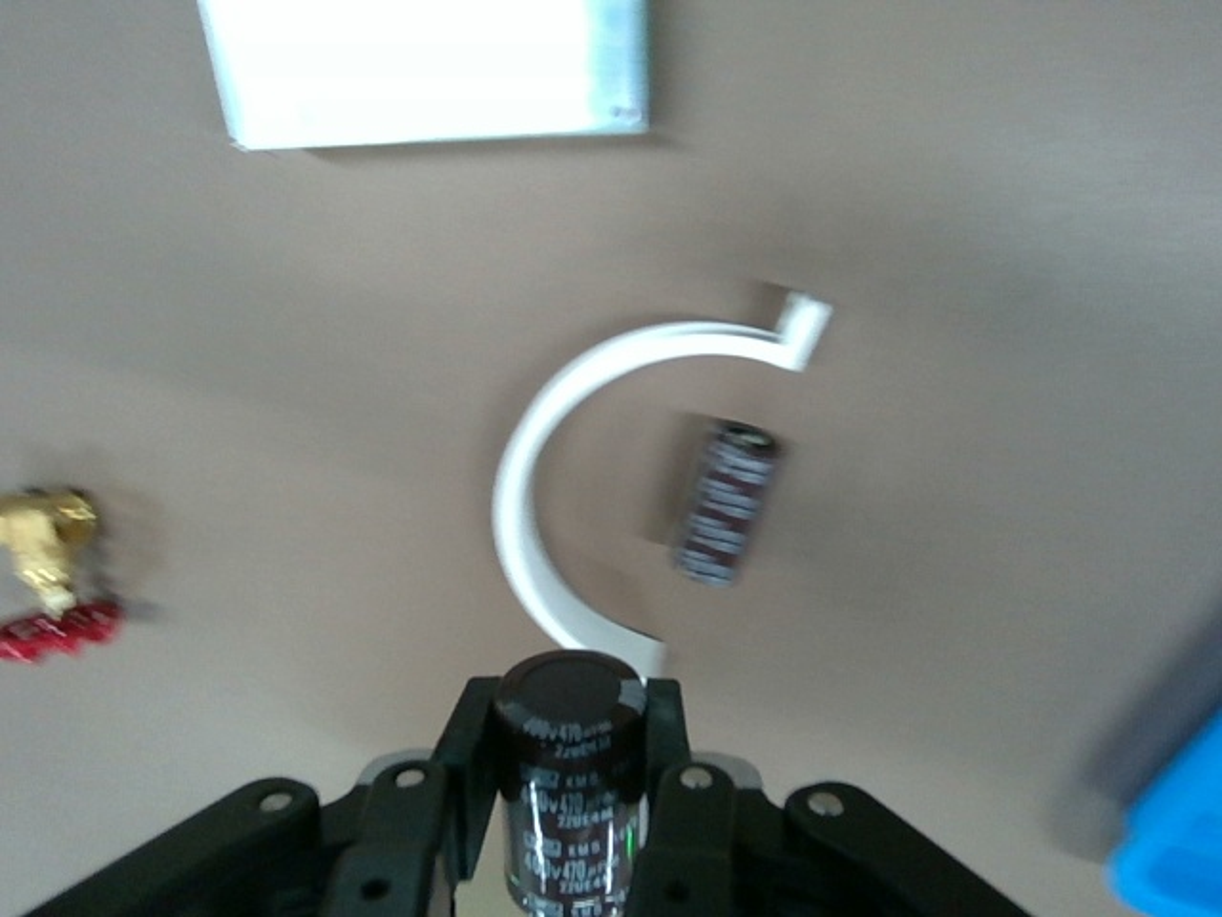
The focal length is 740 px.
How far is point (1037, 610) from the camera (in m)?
0.329
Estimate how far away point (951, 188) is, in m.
0.258
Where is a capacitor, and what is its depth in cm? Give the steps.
Pixel: (739, 457)
Edge pixels: (699, 581), (750, 427)
Apparent size = sqrt((750 - 699)**2 + (581 - 427)**2) = 162 px
Physical size ~ 6.6 cm
Distance = focal length * physical size / apparent size = 740 * 6.6 / 162 = 30.1 cm
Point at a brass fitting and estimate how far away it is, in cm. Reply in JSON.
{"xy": [44, 526], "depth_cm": 32.4}
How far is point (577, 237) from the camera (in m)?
0.275
